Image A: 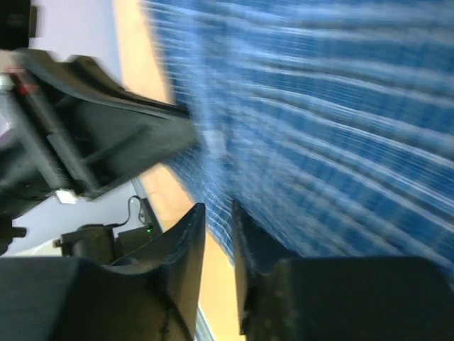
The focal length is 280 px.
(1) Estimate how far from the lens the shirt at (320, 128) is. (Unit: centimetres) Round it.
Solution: 10 centimeters.
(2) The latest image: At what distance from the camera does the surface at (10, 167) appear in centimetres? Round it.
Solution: 20 centimeters.
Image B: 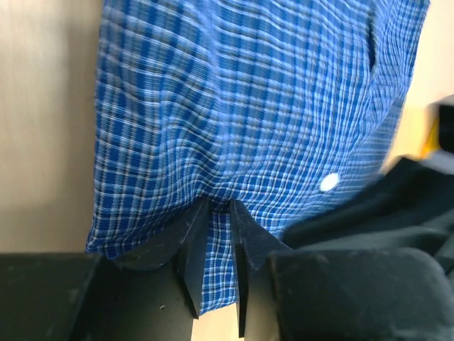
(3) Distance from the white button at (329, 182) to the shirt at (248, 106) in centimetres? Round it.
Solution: 9 centimeters.
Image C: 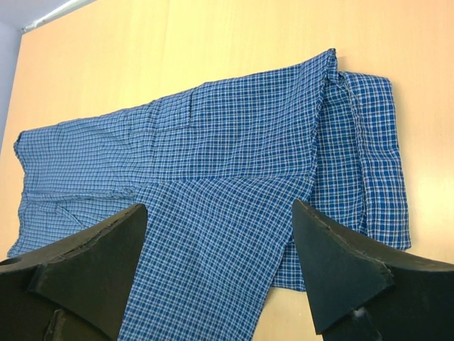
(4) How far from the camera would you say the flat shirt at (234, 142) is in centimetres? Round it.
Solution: 34 centimeters.
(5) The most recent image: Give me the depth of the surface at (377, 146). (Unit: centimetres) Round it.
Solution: 26 centimeters.
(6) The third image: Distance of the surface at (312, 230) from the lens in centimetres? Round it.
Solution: 11 centimeters.
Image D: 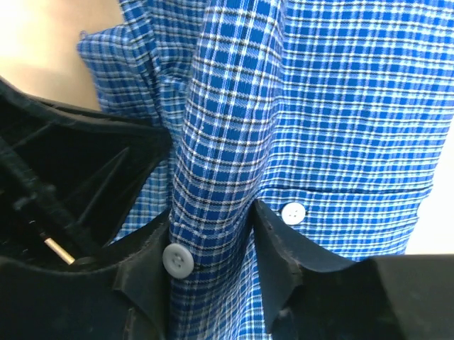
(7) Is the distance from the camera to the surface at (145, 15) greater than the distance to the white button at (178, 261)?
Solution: Yep.
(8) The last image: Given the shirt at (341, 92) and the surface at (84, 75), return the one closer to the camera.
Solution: The shirt at (341, 92).
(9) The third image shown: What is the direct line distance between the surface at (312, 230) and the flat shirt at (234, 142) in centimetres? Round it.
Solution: 24 centimeters.
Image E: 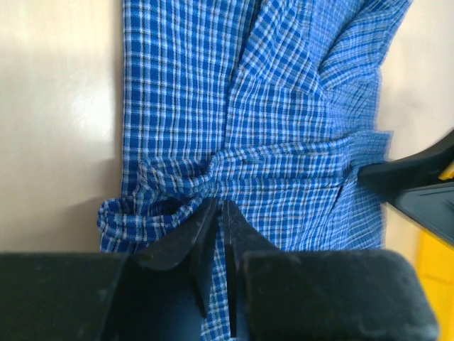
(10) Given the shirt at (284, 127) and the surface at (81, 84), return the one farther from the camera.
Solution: The shirt at (284, 127).
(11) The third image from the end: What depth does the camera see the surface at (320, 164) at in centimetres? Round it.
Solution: 28 centimeters.
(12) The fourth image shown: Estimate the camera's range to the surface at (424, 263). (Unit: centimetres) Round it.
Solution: 3 centimeters.
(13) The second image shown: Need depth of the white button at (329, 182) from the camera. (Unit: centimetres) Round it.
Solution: 19 centimeters.
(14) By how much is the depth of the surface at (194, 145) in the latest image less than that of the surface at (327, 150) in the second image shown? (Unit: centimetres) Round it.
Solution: 3 centimeters.
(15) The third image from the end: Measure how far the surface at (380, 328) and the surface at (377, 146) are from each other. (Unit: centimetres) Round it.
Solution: 22 centimeters.
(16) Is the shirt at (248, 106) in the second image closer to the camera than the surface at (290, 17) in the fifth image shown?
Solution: Yep.
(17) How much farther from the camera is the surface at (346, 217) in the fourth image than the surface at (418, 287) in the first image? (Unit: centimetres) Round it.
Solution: 13 centimeters.
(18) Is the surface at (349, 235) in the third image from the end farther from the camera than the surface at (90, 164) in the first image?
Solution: Nope.
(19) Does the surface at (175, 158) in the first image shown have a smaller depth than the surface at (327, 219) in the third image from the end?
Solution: Nope.
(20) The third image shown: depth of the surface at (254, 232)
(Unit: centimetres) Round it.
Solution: 31 centimeters.
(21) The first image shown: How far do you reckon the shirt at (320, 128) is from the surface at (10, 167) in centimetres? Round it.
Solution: 22 centimeters.
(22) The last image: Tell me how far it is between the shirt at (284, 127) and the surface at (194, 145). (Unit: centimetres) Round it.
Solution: 6 centimeters.
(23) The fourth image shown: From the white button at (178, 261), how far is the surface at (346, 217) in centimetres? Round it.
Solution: 11 centimeters.
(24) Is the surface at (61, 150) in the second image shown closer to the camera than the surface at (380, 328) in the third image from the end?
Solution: Nope.
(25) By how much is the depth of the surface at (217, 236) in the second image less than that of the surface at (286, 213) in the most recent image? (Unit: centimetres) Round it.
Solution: 3 centimeters.
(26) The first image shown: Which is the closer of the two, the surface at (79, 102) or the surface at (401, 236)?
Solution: The surface at (401, 236).
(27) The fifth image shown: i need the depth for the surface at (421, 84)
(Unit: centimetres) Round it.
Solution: 38 centimeters.
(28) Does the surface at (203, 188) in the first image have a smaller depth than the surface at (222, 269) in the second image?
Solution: Nope.
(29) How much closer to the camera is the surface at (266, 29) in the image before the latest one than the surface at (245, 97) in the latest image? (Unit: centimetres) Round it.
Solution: 6 centimeters.
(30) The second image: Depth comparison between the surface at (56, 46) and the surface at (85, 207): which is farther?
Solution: The surface at (85, 207).
